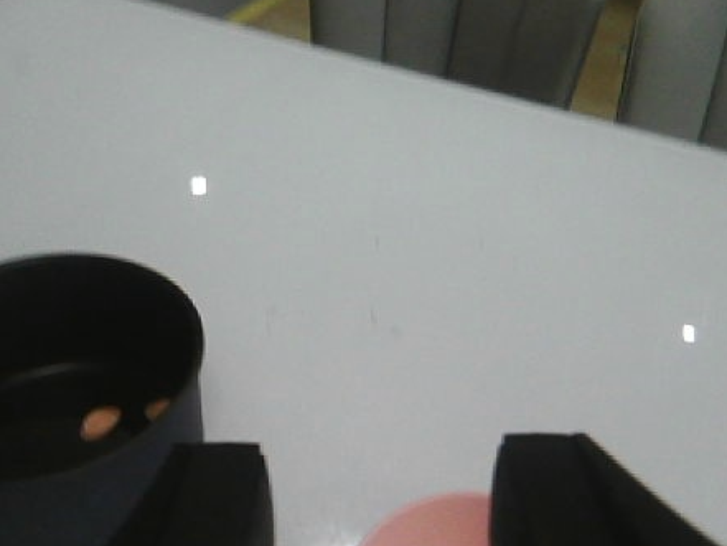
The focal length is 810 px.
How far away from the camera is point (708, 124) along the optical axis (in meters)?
1.197

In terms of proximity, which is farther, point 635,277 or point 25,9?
point 25,9

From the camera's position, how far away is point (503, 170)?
0.769 metres

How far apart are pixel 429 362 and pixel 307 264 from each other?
13.9 centimetres

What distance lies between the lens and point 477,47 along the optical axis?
1348 millimetres

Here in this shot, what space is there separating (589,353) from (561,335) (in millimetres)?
25

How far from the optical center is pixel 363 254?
66.0 centimetres

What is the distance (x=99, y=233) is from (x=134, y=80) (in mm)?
273

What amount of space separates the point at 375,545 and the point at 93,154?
51.7cm

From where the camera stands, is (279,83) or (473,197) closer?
(473,197)

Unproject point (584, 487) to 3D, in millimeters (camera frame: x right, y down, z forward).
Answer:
(26, 25, 95)

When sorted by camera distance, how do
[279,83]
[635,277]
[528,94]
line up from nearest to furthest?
[635,277], [279,83], [528,94]

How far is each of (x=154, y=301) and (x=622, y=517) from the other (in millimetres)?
434

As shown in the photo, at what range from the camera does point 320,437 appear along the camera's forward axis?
0.508 meters

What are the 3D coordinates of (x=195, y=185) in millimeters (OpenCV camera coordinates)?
(-151, -78, 728)

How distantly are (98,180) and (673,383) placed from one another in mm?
506

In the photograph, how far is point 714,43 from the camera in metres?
1.133

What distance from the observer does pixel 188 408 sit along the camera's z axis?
0.424m

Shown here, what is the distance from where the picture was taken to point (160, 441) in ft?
1.314

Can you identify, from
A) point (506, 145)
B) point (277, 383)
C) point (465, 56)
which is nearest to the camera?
point (277, 383)

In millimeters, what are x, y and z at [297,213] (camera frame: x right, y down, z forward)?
(-57, -51, 702)

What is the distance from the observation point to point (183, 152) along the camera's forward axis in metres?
0.771

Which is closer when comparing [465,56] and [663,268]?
[663,268]
